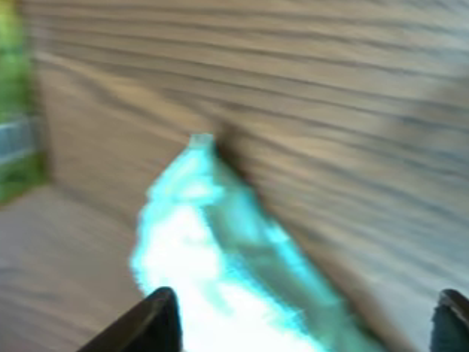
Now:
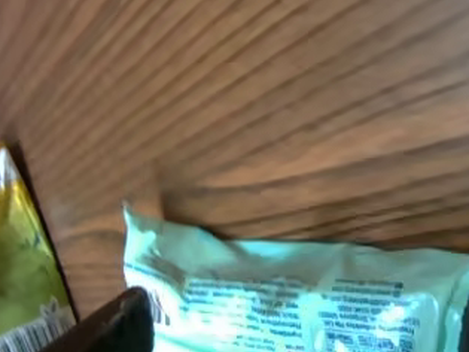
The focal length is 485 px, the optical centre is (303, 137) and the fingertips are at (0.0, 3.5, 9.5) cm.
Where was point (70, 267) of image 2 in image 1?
[49, 89]
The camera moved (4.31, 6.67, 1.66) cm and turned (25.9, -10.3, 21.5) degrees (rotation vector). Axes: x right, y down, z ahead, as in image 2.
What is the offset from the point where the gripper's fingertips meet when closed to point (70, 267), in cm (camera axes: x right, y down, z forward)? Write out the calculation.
Same point in image 1: (49, 89)
Lens distortion: small
With the camera's turn undone = (49, 89) rotated by (-25.9, 10.3, -21.5) degrees = (174, 392)
Shift in y = 392 - 267 = 125 px
Pixels from centre = 392 - 137 = 255 px
Depth = (focal length · move down - pixels from centre · move ahead) / shift = (485 · 6.67 - 255 · 1.66) / 125 = (3234.95 - 423.3) / 125 = 2811.65 / 125 = 22.5 cm
Right of the camera = (x - centre x) · depth / focal length = (70 - 303) · 22.5 / 485 = -10.8 cm
Down from the camera = (y - centre y) · depth / focal length = (267 - 137) · 22.5 / 485 = 6.0 cm
Offset = (right, down, depth) - fingertips = (-10.8, 6.0, 22.5) - (0.0, 3.5, 9.5) = (-10.8, 2.5, 13.0) cm
Between the fingers? no
